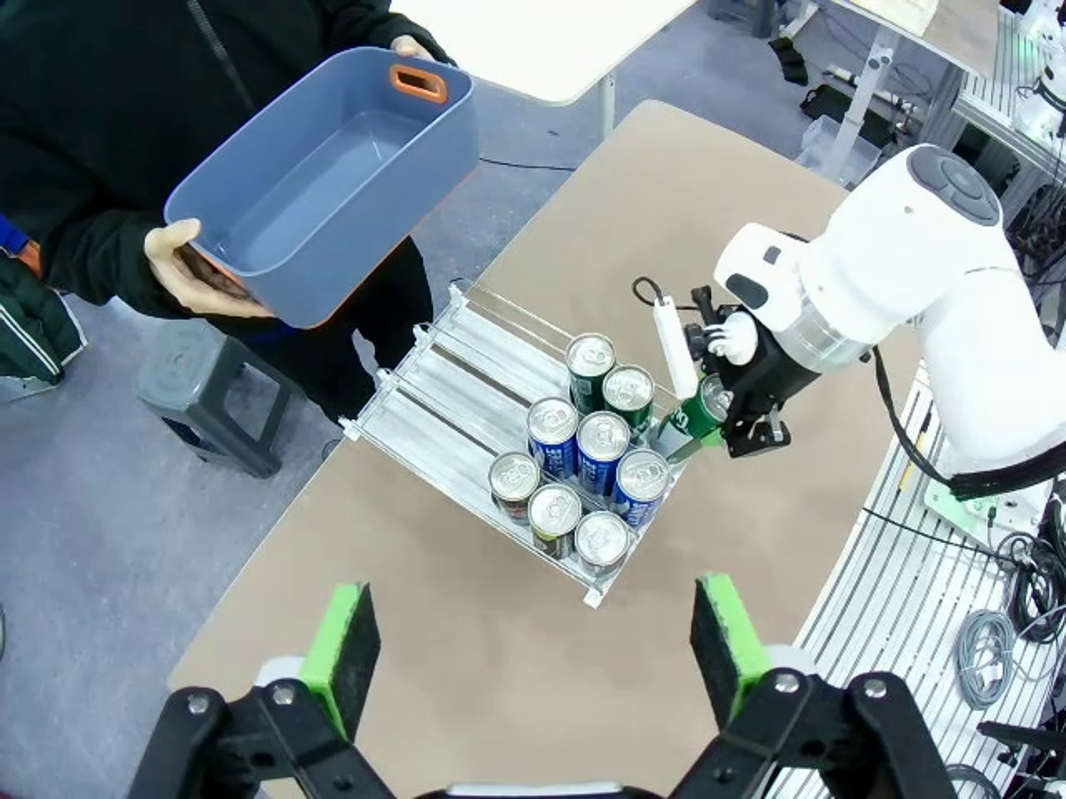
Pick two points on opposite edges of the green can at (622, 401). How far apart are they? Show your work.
Actual span ≈ 4.6 cm
Edge pixels: (605, 400), (652, 405)
Span in the image = √((652 − 605)² + (405 − 400)²) = 47 px
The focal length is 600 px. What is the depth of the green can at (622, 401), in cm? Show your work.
Depth = focal length × actual span ÷ span in the image = 600 × 4.6 ÷ 47 = 58.7 cm
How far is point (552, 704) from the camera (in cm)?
60.4
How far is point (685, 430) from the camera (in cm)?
58.0
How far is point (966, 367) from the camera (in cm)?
30.5
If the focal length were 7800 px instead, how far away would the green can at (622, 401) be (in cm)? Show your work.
Depth = focal length × actual span ÷ span in the image = 7800 × 4.6 ÷ 47 = 763.4 cm
